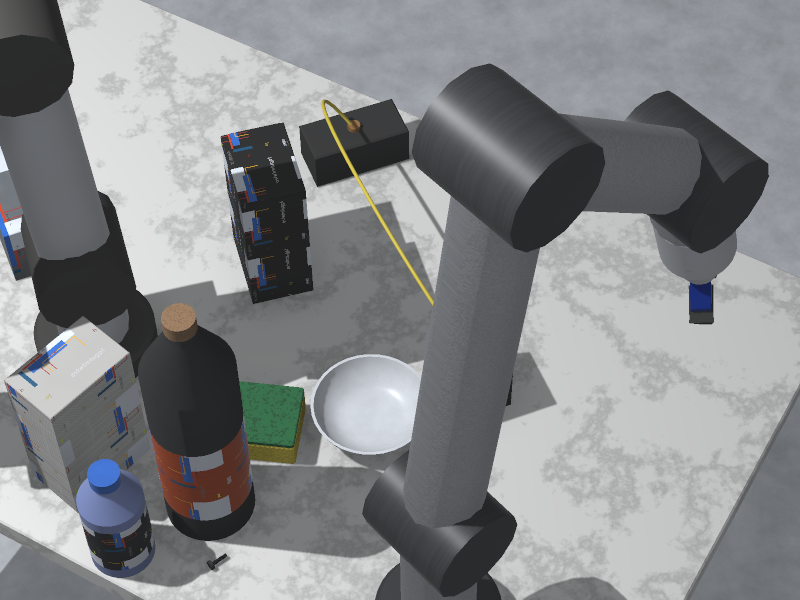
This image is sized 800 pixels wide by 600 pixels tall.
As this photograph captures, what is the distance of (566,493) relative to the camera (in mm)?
1889

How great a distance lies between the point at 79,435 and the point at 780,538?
1.340m

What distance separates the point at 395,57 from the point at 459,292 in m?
2.039

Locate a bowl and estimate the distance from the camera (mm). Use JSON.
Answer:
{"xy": [367, 404], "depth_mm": 1949}

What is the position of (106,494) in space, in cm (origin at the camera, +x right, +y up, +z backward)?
(-26.8, -17.8, -174.7)

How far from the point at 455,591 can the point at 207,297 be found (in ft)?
1.751

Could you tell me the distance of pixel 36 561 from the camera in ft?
9.161

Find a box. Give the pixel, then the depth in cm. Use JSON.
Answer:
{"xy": [268, 212], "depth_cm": 191.6}

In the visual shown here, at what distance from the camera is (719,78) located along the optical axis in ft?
10.979

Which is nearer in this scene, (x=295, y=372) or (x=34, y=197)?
(x=34, y=197)

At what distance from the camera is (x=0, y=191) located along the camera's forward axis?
79.76 inches

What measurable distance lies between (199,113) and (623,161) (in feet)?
2.960

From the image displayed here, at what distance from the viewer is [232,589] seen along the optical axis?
1830 mm

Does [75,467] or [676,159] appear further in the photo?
[75,467]

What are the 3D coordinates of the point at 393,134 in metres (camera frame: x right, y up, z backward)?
(-0.007, 0.182, -2.104)

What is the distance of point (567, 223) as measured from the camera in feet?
4.395

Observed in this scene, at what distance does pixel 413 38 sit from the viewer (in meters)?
3.411

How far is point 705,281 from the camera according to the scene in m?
1.670
